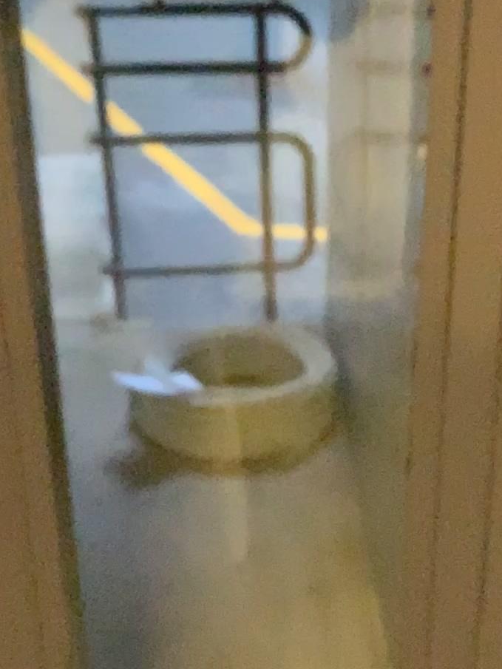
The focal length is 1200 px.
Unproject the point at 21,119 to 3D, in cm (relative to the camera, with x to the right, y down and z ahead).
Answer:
(-14, -14, 77)

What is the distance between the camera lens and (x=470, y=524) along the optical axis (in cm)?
87

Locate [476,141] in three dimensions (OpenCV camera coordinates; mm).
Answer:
(142, -121, 746)

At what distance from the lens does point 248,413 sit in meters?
2.29

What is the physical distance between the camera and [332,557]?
2.42 m

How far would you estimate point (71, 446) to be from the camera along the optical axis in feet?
8.50

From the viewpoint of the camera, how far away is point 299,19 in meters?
1.80

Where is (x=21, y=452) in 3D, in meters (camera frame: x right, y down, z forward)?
(-0.16, 0.08, 0.84)

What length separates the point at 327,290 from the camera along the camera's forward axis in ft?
8.54

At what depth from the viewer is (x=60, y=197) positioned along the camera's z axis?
2157mm

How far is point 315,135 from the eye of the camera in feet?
7.43

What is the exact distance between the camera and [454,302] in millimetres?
794
